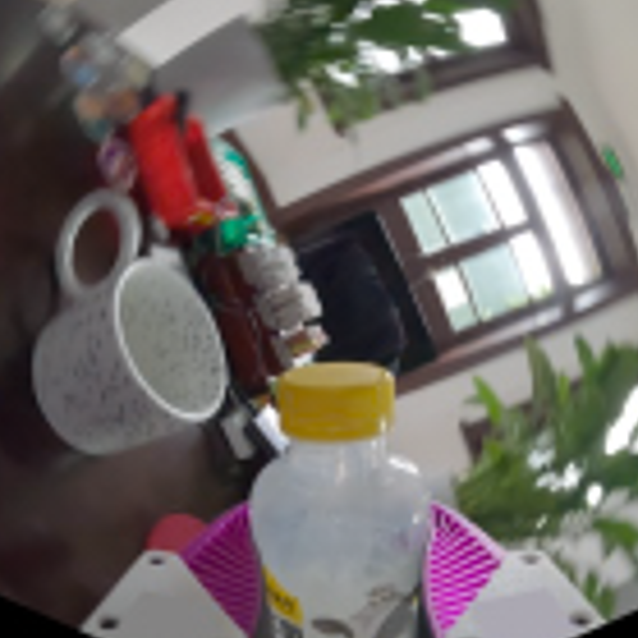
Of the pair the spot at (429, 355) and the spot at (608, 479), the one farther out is the spot at (429, 355).
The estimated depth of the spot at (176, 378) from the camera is 0.24 meters.
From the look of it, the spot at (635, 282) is 2.68 meters from the camera.
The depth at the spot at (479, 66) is 2.69 meters.
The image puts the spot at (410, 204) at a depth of 3.42 meters.
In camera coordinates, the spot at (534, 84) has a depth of 2.69 meters.
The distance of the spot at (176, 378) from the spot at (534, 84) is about 3.79 meters.
